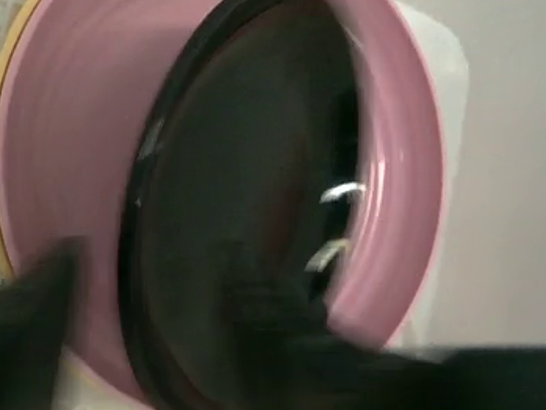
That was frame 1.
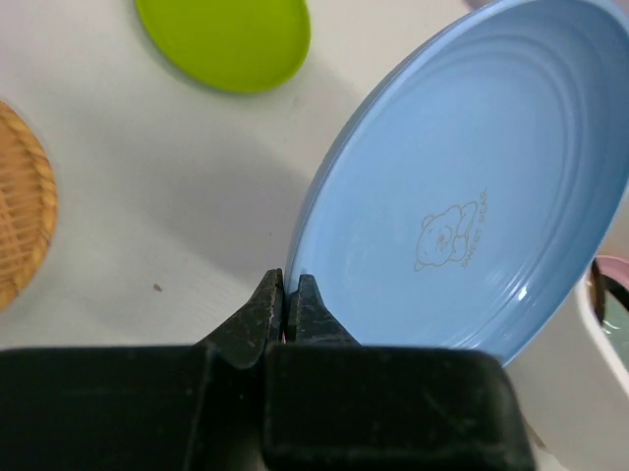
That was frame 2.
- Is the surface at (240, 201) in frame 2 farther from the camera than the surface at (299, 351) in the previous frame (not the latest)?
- Yes
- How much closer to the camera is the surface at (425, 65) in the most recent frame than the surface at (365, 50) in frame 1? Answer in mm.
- 150 millimeters
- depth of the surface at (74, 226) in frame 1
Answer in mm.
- 210 millimeters
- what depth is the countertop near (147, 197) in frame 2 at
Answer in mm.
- 300 millimeters
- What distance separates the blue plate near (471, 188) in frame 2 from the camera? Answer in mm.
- 177 millimeters
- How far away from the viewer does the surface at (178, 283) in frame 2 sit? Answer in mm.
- 303 millimeters
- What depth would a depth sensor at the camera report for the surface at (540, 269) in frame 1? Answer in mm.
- 308 millimeters
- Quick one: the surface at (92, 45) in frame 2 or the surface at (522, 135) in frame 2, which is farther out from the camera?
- The surface at (92, 45) in frame 2
